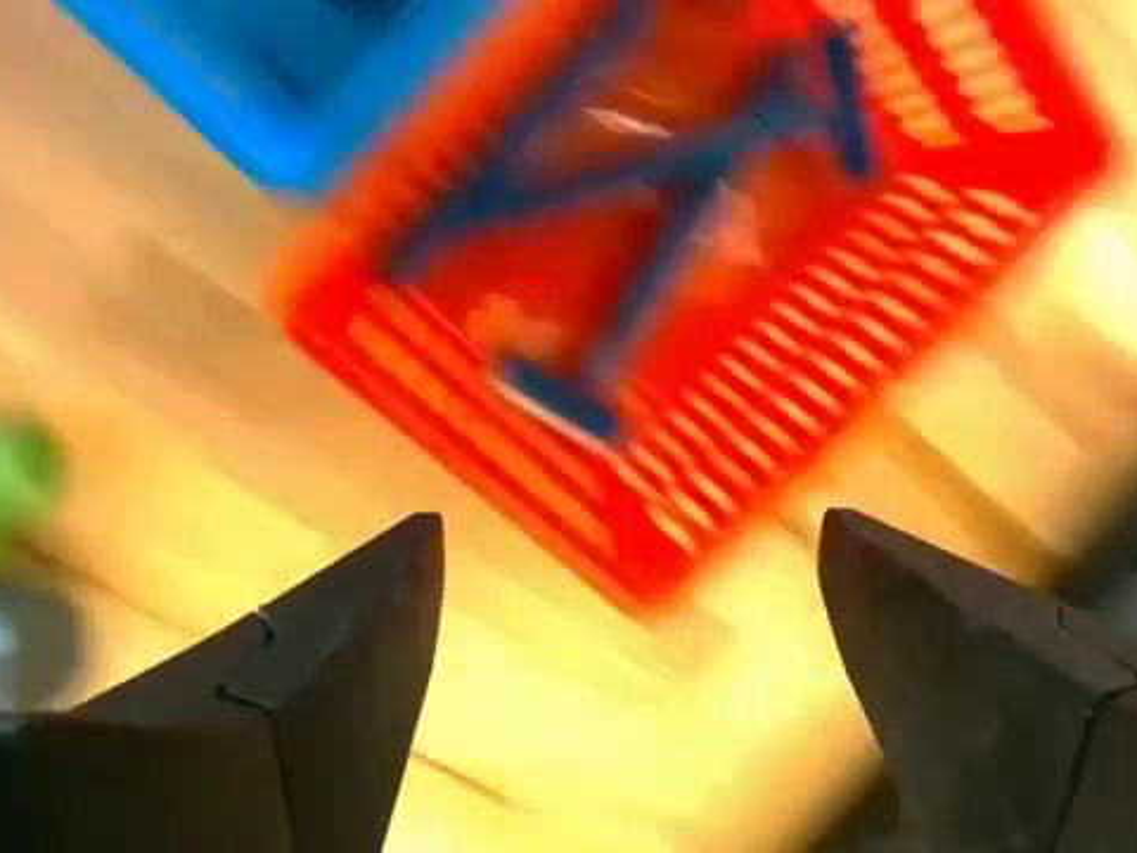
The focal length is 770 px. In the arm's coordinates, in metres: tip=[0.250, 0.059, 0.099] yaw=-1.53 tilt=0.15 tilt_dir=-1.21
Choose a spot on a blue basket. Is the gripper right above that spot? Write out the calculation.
Blue basket: pixel (287, 74)
Spot straight below the gripper: (559, 373)
Gap right in the image ≈ -0.064 m
Gap up in the image ≈ 0.074 m
Image right, in the arm's axes = (cos(yaw), sin(yaw)) = (cos(-1.53), sin(-1.53)) = (0.041, -0.999)
Image up, in the arm's axes = (-sin(yaw), cos(yaw)) = (0.999, 0.041)
Move = gap right × image right + gap up × image up = -0.064 × (0.041, -0.999) + 0.074 × (0.999, 0.041) = (0.071, 0.067) m
Goal = tip + move = (0.250, 0.059) + (0.071, 0.067) = (0.321, 0.126) m
Length of the move = √(0.071² + 0.067²) = 0.098 m
Lined up (within 0.02 m)? 0.098 ≥ 0.02, so no
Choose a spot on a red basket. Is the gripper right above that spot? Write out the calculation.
Red basket: pixel (993, 140)
Spot straight below the gripper: (559, 373)
Gap right in the image ≈ 0.106 m
Gap up in the image ≈ 0.061 m
Image right, in the arm's axes = (cos(yaw), sin(yaw)) = (cos(-1.53), sin(-1.53)) = (0.041, -0.999)
Image up, in the arm's axes = (-sin(yaw), cos(yaw)) = (0.999, 0.041)
Move = gap right × image right + gap up × image up = 0.106 × (0.041, -0.999) + 0.061 × (0.999, 0.041) = (0.065, -0.103) m
Goal = tip + move = (0.250, 0.059) + (0.065, -0.103) = (0.315, -0.044) m
Length of the move = √(0.065² + (-0.103)²) = 0.122 m
Lined up (within 0.02 m)? 0.122 ≥ 0.02, so no
